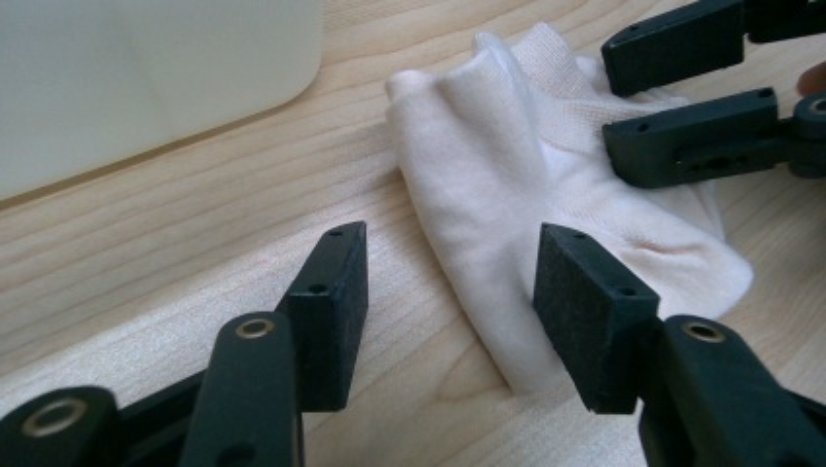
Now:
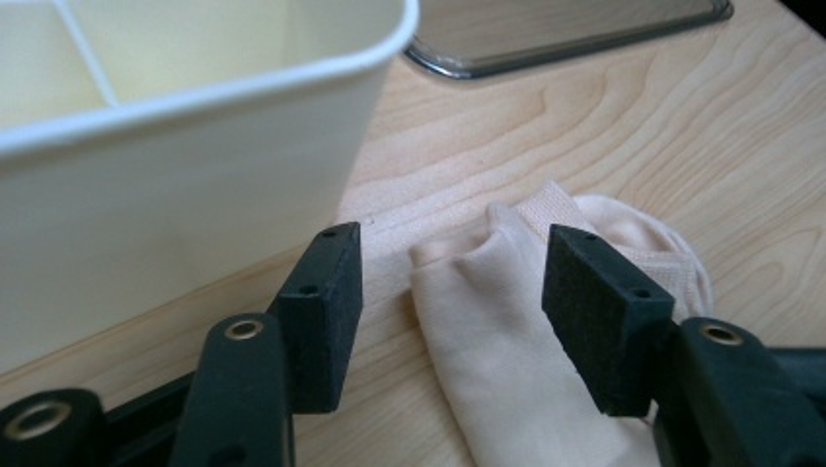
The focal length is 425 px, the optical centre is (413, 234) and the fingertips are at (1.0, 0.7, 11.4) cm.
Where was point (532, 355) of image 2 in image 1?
[521, 197]
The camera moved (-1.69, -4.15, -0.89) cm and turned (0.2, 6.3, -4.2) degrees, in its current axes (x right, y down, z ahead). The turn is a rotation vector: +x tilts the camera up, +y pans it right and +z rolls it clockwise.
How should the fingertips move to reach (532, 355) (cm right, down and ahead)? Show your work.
In image 1: (521, 197)
Lens distortion: small
With the camera's turn undone = (521, 197) rotated by (-0.2, -6.3, 4.2) degrees = (475, 205)
Disparity in y = 205 - 355 = -150 px
Pixels from centre = 205 - 234 = -29 px
Depth = (focal length * move down - pixels from centre * move ahead) / disparity = (425 * (-4.15) - (-29) * (-0.89)) / (-150) = (-1763.75 - 25.81) / (-150) = -1789.56 / (-150) = 11.9 cm
Right of the camera = (x - centre x) * depth / focal length = (532 - 413) * 11.9 / 425 = 3.3 cm
Down from the camera = (y - centre y) * depth / focal length = (355 - 234) * 11.9 / 425 = 3.4 cm
From the fingertips = (right, down, depth) - fingertips = (3.3, 3.4, 11.9) - (1.0, 0.7, 11.4) = (2.3, 2.7, 0.5) cm
If I closed now, would that point be between the fingertips? no
